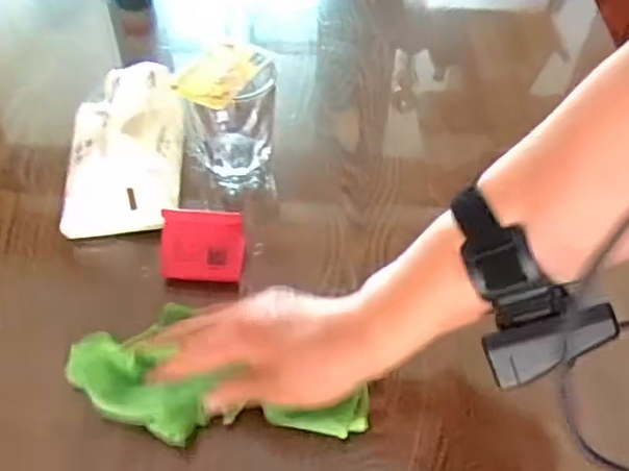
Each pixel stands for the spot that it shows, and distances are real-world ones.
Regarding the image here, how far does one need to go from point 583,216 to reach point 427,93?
6.869 feet

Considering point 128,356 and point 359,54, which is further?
point 359,54

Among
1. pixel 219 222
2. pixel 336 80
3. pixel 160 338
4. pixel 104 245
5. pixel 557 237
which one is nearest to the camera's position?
pixel 557 237

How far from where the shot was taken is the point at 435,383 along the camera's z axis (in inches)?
17.45

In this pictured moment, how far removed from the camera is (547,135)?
0.327m

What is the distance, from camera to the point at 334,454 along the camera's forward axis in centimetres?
41.6

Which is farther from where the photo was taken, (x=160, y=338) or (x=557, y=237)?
(x=160, y=338)

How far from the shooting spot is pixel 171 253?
1.581 feet

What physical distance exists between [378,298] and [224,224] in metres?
0.151

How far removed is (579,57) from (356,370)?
81.67 inches

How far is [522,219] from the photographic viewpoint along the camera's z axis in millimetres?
335

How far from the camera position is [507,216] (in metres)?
0.339

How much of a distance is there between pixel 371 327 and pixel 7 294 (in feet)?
0.948

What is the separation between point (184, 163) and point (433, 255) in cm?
29.0

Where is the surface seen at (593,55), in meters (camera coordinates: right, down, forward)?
(0.937, -0.604, 2.177)

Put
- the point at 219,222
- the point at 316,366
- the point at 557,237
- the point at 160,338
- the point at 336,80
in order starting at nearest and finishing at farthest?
1. the point at 557,237
2. the point at 316,366
3. the point at 160,338
4. the point at 219,222
5. the point at 336,80

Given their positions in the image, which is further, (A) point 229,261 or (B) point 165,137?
(B) point 165,137

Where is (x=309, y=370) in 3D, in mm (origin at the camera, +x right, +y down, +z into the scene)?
(-3, 81, 386)

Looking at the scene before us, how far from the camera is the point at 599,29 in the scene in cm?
214.9

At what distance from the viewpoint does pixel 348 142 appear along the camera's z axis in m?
0.616

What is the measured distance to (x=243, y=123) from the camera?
1.883 feet

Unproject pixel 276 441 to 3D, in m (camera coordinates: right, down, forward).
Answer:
(-0.025, 0.134, 0.423)

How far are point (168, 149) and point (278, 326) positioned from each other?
8.84 inches
